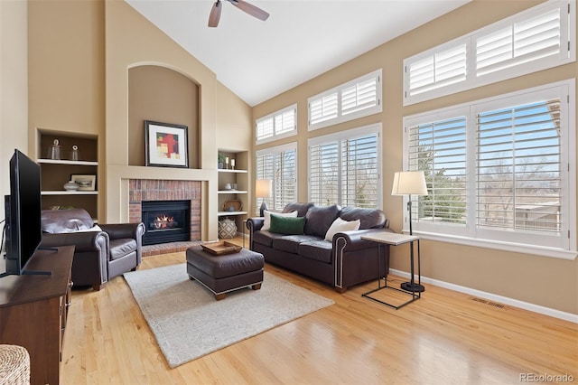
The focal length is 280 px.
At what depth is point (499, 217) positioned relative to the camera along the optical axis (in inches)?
118

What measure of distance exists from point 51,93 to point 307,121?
4.34 metres

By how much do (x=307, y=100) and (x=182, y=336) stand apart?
177 inches

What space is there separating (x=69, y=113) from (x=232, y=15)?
10.5 feet

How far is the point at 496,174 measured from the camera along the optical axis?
118 inches

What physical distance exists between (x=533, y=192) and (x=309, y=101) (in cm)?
376

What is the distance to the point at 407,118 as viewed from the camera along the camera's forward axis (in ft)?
12.4

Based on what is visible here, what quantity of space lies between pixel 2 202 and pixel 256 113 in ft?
16.3

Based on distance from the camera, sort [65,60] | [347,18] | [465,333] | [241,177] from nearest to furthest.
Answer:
[465,333]
[347,18]
[65,60]
[241,177]

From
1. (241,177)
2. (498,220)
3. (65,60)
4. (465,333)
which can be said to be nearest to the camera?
(465,333)

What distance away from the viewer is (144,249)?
17.1 ft

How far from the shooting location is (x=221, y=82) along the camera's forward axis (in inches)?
258

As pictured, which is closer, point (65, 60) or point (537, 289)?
point (537, 289)

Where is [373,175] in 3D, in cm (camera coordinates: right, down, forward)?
(129, -25, 424)

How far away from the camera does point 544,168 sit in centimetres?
270

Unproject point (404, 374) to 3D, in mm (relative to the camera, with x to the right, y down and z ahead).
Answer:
(764, 1207, 1847)

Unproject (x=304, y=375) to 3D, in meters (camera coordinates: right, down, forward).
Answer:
(0.10, 1.21, 1.84)

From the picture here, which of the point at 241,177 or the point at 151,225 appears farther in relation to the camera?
the point at 241,177

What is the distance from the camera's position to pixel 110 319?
8.55 ft

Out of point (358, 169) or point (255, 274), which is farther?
point (358, 169)

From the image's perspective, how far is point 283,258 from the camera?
4082 mm

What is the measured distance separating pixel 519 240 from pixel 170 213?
5.77m

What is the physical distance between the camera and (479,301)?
3006 millimetres
